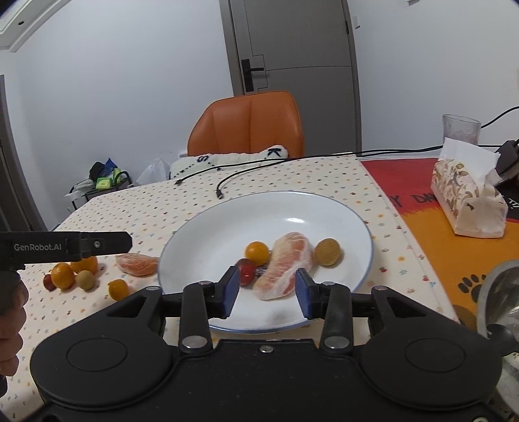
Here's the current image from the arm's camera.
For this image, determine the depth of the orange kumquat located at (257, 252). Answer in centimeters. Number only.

23.7

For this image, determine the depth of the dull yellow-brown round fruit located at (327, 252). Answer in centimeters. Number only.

22.3

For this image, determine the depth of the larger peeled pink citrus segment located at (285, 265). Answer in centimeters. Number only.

21.7

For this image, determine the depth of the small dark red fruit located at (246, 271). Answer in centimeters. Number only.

21.6

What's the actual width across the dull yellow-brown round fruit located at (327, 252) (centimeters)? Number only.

2.7

